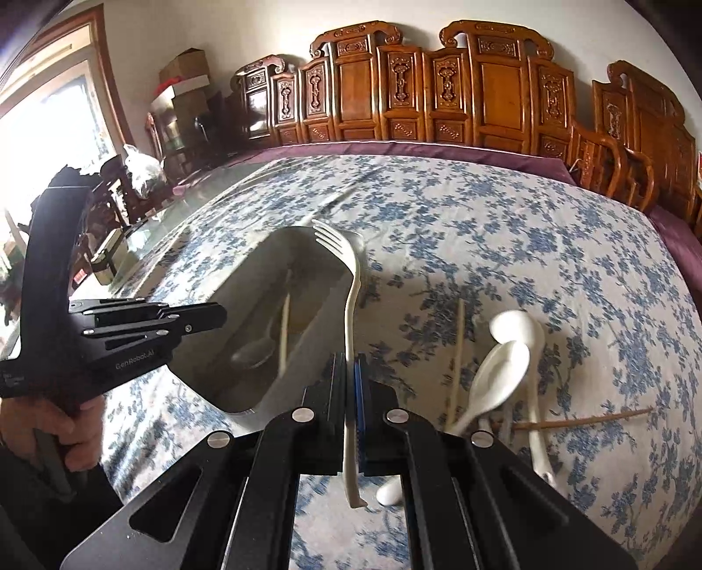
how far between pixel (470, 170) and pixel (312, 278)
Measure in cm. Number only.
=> 42.9
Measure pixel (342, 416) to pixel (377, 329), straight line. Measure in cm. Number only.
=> 17.4
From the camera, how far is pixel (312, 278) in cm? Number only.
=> 31.4
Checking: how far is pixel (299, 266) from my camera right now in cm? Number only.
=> 33.2
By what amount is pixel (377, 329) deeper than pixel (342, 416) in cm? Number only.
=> 17.1
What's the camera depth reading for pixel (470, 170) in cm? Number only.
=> 49.1
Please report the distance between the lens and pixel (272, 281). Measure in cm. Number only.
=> 31.9
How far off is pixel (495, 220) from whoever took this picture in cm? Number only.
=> 34.8
